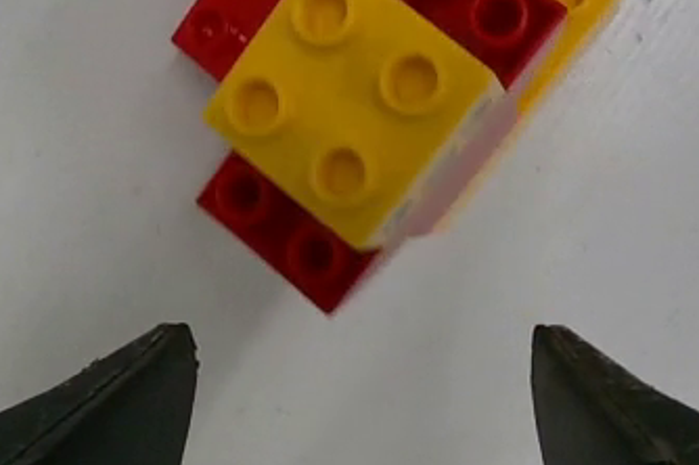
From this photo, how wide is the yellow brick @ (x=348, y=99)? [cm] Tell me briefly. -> Probably around 3 centimetres.
